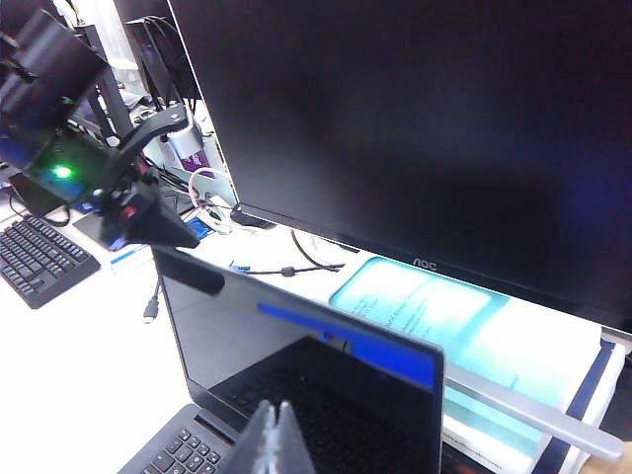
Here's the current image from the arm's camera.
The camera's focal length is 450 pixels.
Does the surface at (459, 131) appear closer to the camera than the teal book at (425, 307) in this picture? yes
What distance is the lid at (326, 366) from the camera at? 13.9 inches
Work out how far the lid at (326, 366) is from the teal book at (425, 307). 6.7 inches
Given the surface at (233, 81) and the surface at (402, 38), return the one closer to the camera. the surface at (402, 38)
